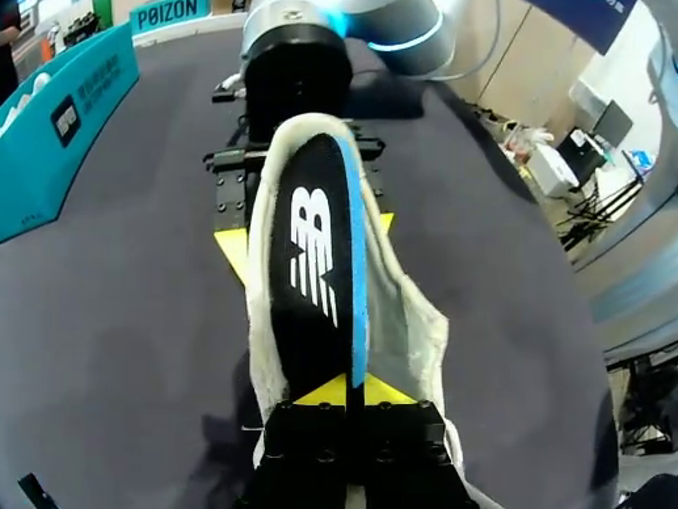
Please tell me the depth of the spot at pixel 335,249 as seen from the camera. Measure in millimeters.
108
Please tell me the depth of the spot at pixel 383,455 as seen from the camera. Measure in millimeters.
62
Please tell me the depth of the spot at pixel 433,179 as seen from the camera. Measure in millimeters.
300
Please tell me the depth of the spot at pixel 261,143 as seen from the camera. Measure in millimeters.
191
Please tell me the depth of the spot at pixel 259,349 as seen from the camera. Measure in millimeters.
111
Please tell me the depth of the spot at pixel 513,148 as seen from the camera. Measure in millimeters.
1847
